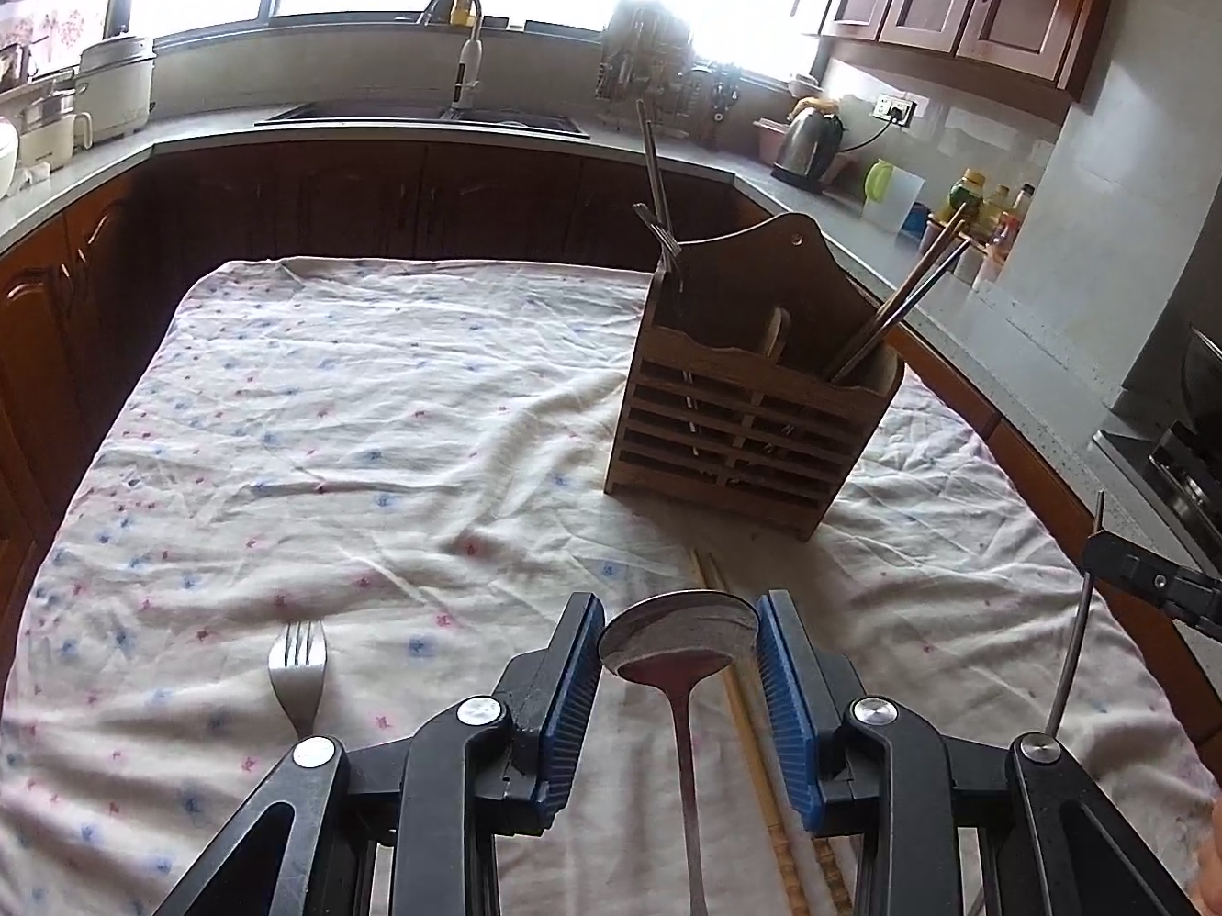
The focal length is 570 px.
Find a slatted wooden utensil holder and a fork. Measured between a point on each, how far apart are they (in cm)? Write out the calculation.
Slatted wooden utensil holder: at (749, 430), depth ≈ 32.1 cm
Fork: at (297, 678), depth ≈ 19.3 cm
Difference in the image plane ≈ 23.4 cm
Depth difference = 32.1 − 19.3 = 12.8 cm
Distance = √(difference in the image plane² + depth difference²) = √(23.4² + 12.8²) = 26.7 cm
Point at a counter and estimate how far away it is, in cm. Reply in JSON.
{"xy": [382, 132], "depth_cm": 92.0}
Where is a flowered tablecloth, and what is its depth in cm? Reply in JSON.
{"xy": [336, 458], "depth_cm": 30.5}
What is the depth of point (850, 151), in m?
1.504
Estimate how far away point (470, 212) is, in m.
1.119
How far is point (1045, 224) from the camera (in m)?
0.796
